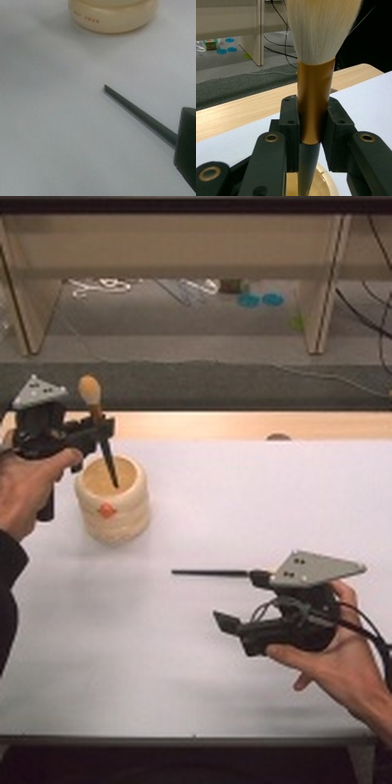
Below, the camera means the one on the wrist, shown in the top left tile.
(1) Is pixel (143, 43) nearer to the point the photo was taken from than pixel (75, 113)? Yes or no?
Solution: No.
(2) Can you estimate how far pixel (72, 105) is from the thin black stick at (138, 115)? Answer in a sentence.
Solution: The real-world distance between the thin black stick at (138, 115) and pixel (72, 105) is approximately 2.2in.
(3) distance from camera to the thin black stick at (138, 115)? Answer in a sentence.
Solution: The z-distance from the camera to the thin black stick at (138, 115) is 9.1in.
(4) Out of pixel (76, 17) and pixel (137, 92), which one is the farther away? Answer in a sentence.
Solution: Of pixel (76, 17) and pixel (137, 92), the one farther from the camera is pixel (76, 17).
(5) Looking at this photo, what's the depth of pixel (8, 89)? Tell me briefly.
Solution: The picture puts pixel (8, 89) at a depth of 9.9in.
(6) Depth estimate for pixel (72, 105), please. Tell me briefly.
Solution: The depth at pixel (72, 105) is 9.4in.
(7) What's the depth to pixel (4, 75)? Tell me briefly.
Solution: The range from the camera to pixel (4, 75) is 10.5in.
